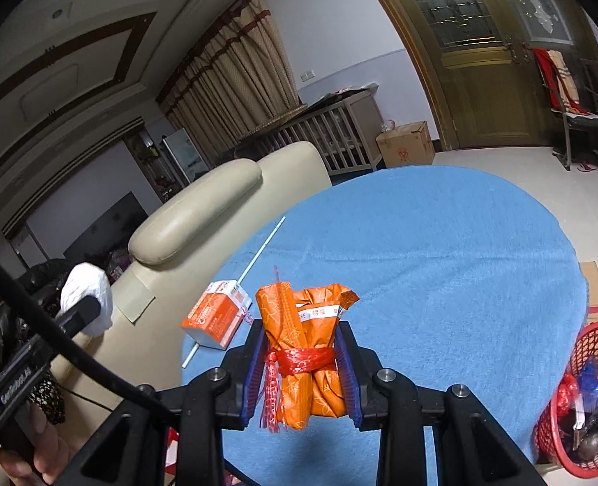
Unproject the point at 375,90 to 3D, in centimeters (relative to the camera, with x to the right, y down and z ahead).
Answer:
(81.3, -163.5, 227.0)

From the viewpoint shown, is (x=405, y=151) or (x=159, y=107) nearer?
(x=405, y=151)

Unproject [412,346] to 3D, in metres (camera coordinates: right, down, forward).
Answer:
(0.153, 0.136, 0.297)

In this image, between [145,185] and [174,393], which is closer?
[174,393]

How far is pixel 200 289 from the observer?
0.75 metres

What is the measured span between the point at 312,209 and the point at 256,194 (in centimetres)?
23.7

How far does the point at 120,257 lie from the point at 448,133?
4.19 metres

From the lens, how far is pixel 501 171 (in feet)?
5.04

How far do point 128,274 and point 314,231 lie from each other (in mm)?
582

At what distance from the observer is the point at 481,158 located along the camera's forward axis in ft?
5.96

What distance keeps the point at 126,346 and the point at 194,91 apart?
13.583 feet

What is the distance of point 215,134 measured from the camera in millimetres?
3854

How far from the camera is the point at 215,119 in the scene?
362.9 cm

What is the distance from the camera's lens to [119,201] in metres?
3.38

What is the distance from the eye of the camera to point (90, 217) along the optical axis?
311.4 centimetres

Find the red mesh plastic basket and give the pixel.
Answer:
(582,401)

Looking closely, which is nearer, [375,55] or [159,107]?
[375,55]

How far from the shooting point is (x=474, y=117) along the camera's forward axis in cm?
186.4
